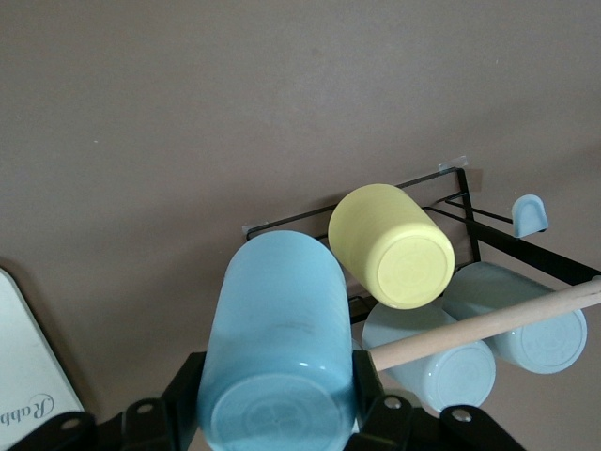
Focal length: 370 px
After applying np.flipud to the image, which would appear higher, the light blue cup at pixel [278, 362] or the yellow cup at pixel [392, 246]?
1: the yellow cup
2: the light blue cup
2: the light blue cup
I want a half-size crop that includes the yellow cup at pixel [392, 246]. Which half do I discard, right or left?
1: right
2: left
2: left
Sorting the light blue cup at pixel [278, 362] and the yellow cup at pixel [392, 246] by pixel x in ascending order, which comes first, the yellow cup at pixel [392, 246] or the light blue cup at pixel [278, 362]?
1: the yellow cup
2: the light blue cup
2: the light blue cup
